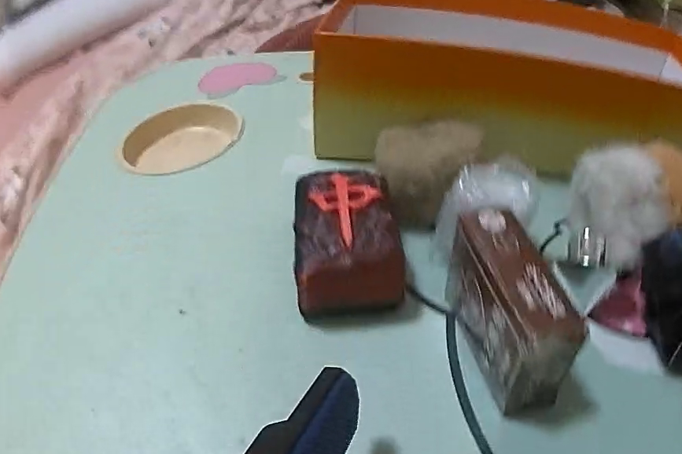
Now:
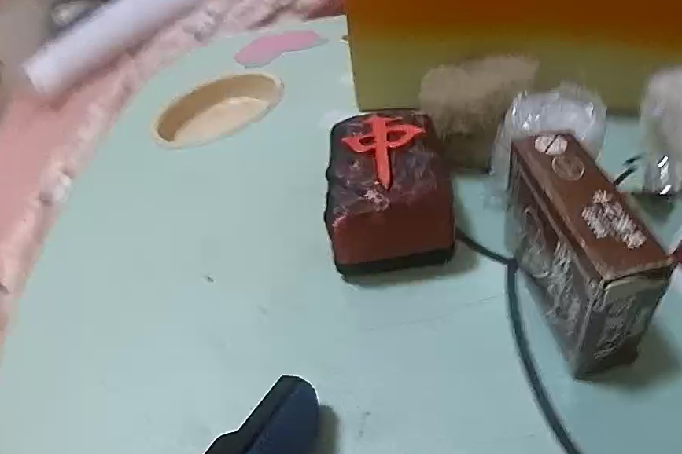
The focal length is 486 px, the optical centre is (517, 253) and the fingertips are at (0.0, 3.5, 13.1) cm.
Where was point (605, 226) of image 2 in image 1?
[535, 296]
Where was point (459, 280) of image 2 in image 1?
[406, 327]
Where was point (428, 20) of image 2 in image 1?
[386, 81]
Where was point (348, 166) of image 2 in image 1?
[313, 221]
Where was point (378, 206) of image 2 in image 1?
[342, 263]
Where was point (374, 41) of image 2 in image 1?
[337, 95]
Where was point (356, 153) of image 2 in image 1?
[321, 210]
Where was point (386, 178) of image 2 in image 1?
[349, 237]
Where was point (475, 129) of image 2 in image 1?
[424, 192]
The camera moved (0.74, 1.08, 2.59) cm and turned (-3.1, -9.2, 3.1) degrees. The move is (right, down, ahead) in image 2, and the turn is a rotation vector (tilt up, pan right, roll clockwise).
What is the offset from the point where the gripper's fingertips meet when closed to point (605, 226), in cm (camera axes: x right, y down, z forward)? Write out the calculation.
Same point in image 1: (535, 296)
Lens distortion: small
With the camera's turn undone = (535, 296) rotated by (3.1, 9.2, -3.1) degrees = (616, 267)
Parallax in y = 267 - 226 = 41 px
Pixels from centre = 267 - 253 = 14 px
Depth = (focal length * move down - pixels from centre * move ahead) / parallax = (486 * 1.08 - 14 * 2.59) / 41 = (524.88 - 36.26) / 41 = 488.62 / 41 = 11.9 cm
Right of the camera = (x - centre x) * depth / focal length = (605 - 517) * 11.9 / 486 = 2.2 cm
Down from the camera = (y - centre y) * depth / focal length = (226 - 253) * 11.9 / 486 = -0.7 cm
Offset = (right, down, depth) - fingertips = (2.2, -0.7, 11.9) - (0.0, 3.5, 13.1) = (2.2, -4.2, -1.2) cm
Would the fingertips close on that exact spot? no
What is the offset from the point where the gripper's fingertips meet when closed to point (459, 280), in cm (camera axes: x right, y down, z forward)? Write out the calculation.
Same point in image 1: (406, 327)
Lens distortion: too large to triangulate
Estimated depth ≈ 15.4 cm
Right of the camera = (x - centre x) * depth / focal length = (459 - 517) * 15.4 / 486 = -1.8 cm
Down from the camera = (y - centre y) * depth / focal length = (280 - 253) * 15.4 / 486 = 0.9 cm
Offset = (right, down, depth) - fingertips = (-1.8, 0.9, 15.4) - (0.0, 3.5, 13.1) = (-1.8, -2.6, 2.3) cm
Would the fingertips close on that exact spot? no
